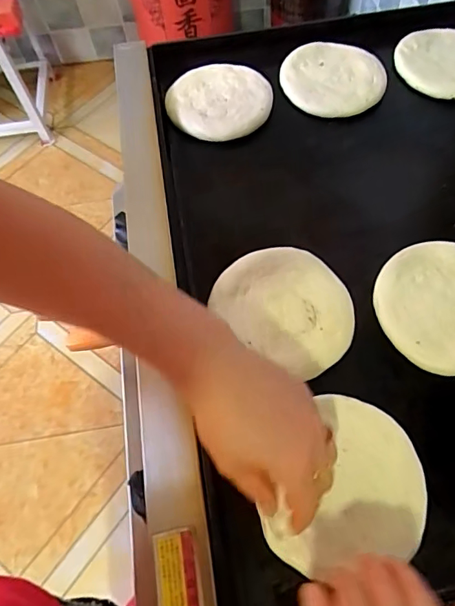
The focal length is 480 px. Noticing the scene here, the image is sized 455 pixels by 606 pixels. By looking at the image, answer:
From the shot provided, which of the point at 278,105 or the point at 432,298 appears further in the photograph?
the point at 278,105

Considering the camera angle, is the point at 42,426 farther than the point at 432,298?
Yes

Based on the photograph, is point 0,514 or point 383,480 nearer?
point 383,480

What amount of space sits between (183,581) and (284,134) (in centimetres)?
46.2

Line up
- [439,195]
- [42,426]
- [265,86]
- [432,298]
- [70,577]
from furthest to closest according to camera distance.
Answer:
[42,426] → [70,577] → [265,86] → [439,195] → [432,298]

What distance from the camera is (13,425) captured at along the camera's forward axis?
1.289 metres

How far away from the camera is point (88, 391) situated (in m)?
1.336

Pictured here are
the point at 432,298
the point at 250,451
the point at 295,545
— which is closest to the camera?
the point at 250,451

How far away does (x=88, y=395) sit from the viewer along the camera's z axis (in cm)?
132.9

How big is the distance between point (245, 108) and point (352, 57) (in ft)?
0.552

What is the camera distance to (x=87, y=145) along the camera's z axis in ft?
5.753

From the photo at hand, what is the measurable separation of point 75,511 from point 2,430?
0.287m

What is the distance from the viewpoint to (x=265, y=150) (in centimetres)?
55.6

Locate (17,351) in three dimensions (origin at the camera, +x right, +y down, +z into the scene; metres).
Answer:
(-0.584, 0.132, 1.378)

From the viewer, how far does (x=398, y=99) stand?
578 millimetres

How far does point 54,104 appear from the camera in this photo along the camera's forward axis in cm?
188.5

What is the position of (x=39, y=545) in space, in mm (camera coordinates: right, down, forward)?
(-436, 562, 1184)

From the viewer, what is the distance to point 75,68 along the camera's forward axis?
195.2 cm

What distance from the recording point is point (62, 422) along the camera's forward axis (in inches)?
51.16

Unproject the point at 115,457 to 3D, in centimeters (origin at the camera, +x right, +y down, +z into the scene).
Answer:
(-27.9, 38.4, 124.7)

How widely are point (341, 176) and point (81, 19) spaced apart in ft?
5.735

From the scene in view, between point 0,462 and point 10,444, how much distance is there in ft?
0.147

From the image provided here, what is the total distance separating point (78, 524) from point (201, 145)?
99.3 cm
